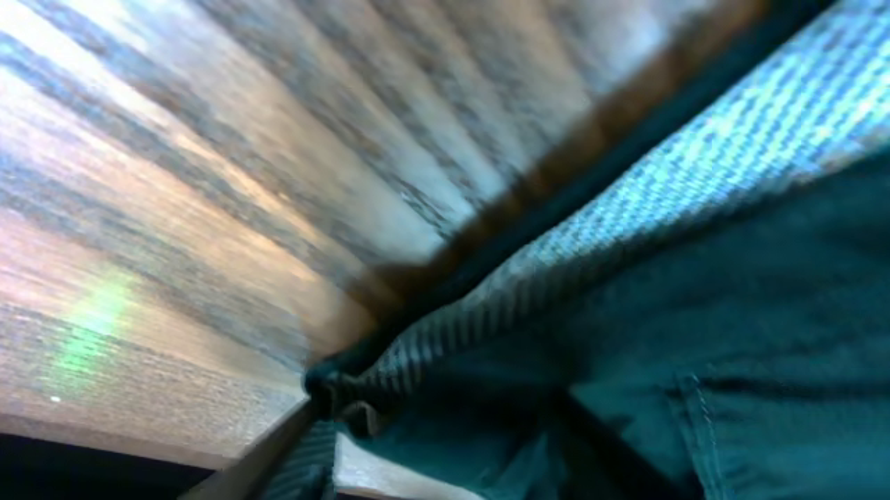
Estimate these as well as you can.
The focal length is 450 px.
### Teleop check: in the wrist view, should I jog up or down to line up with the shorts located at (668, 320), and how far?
2.6 cm up

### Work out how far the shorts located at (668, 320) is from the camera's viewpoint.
About 8.0 cm

